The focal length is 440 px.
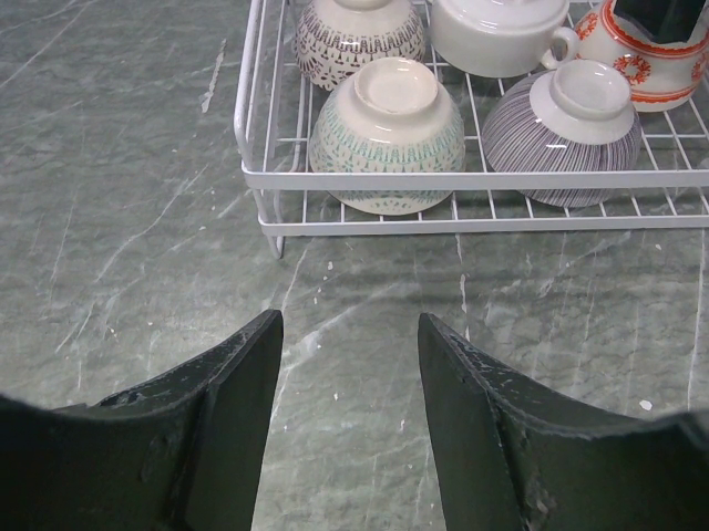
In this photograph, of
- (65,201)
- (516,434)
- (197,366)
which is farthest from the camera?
(65,201)

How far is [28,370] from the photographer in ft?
0.971

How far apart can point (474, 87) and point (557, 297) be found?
0.223 m

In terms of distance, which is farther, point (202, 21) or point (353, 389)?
point (202, 21)

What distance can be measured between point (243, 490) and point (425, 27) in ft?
1.582

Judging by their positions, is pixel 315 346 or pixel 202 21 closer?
pixel 315 346

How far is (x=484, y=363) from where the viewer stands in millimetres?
101

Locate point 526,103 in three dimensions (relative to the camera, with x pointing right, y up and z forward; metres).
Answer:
(0.119, 0.113, 0.296)

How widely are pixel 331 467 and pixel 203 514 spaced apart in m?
0.209

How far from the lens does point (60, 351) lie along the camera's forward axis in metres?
0.302

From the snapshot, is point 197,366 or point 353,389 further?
point 353,389

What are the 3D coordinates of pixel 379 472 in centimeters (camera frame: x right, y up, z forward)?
(1.6, -12.8, 27.0)

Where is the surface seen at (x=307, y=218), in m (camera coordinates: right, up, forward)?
(-0.037, 0.040, 0.353)

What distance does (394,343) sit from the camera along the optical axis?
308mm

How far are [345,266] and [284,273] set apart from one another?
47mm

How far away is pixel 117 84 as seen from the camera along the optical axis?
419mm

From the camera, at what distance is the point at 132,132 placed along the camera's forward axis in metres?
0.392

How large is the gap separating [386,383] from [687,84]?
32.2cm

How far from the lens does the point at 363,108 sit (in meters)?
0.268

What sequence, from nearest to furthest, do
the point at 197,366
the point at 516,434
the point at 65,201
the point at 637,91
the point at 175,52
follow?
the point at 516,434, the point at 197,366, the point at 637,91, the point at 65,201, the point at 175,52

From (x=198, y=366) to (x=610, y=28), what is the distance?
38.8 centimetres

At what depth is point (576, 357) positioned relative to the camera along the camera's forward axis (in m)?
0.304

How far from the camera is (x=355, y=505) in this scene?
0.262 meters
